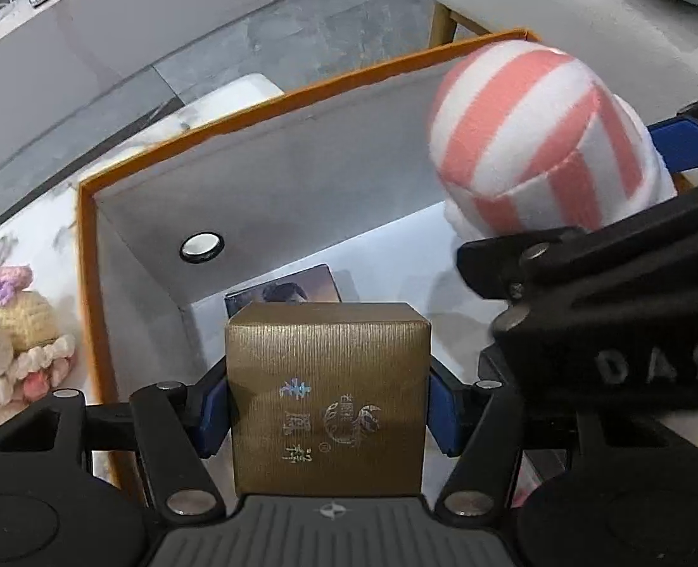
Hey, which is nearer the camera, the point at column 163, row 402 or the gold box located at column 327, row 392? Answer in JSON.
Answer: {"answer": "point at column 163, row 402"}
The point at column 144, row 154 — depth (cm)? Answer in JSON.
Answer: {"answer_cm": 16.3}
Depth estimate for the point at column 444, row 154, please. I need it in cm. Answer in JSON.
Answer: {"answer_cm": 10.8}
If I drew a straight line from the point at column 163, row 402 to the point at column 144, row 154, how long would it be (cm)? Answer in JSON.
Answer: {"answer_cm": 10.9}
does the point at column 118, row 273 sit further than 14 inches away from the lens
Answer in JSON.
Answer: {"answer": false}
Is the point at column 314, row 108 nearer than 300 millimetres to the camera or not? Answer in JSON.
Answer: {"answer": true}
